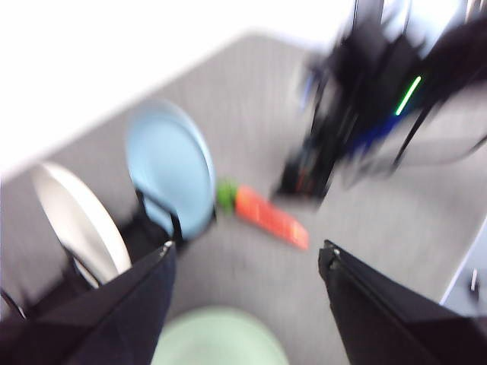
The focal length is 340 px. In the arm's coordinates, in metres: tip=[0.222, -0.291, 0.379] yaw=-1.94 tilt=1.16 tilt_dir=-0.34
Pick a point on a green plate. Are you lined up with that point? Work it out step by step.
Green plate: pixel (210, 334)
Going straight down, the gripper lands: below the image
Gap right in the image ≈ -0.084 m
Gap up in the image ≈ 0.117 m
Image right, in the arm's axes = (cos(yaw), sin(yaw)) = (cos(-1.94), sin(-1.94)) = (-0.361, -0.933)
Image up, in the arm's axes = (-sin(yaw), cos(yaw)) = (0.933, -0.361)
Move = gap right × image right + gap up × image up = -0.084 × (-0.361, -0.933) + 0.117 × (0.933, -0.361) = (0.139, 0.036) m
New position = tip + move = (0.222, -0.291) + (0.139, 0.036) = (0.361, -0.255) m
Distance to move = √(0.139² + 0.036²) = 0.144 m
Lined up (within 0.02 m)? 0.144 ≥ 0.02, so no
